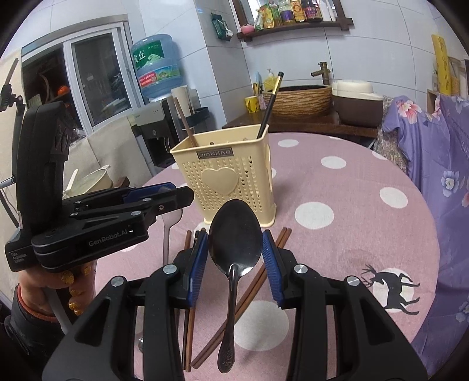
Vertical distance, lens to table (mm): 227
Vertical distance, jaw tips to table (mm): 127
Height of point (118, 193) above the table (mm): 166
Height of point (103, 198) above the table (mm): 171
